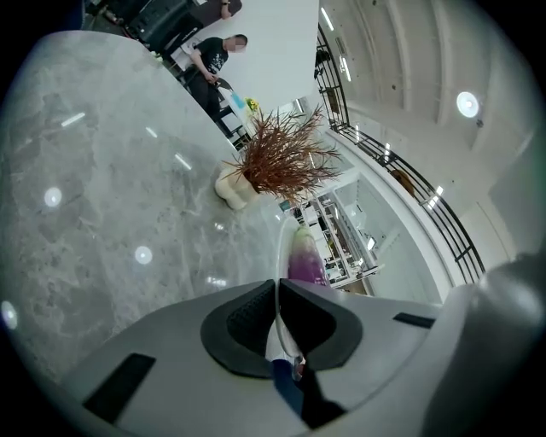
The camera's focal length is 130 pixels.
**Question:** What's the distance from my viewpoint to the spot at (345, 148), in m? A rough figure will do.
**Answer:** 3.36 m

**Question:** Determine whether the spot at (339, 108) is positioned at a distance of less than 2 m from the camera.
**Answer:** No

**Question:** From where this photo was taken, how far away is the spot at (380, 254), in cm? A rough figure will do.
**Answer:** 355 cm

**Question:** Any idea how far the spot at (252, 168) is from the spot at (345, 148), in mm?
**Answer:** 4290 mm

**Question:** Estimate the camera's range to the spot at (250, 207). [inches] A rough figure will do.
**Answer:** 17 in

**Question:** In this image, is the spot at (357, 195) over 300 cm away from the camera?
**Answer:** Yes

